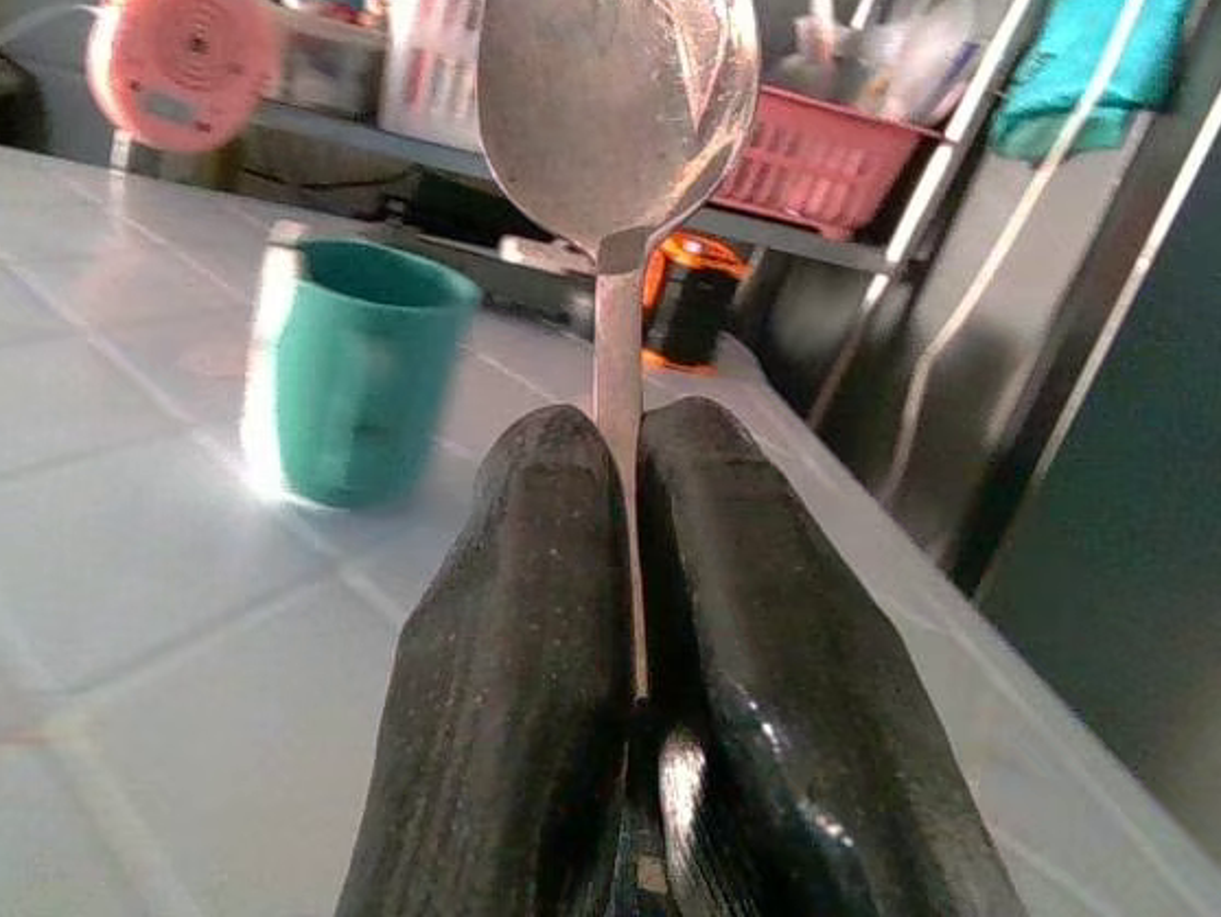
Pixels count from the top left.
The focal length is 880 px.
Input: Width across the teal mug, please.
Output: 7.8 cm
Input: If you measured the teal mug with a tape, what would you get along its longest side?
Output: 11.5 cm
